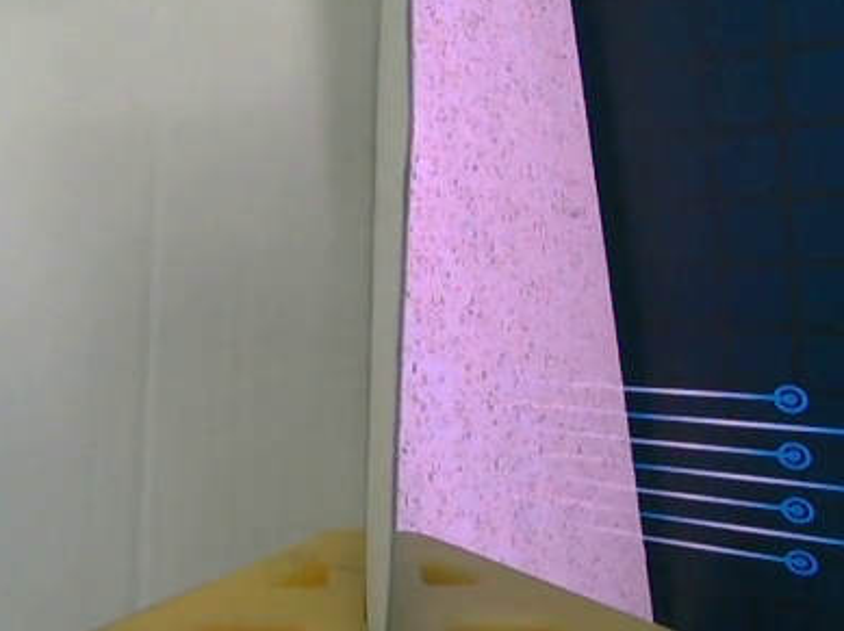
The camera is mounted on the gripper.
### How big is the sideways gap from the hand to the paper box at (77, 293), and which way? In centimeters, please.
left 5

### remaining fingertip advance to the paper box at (77, 293)? In centimeters, please.
5

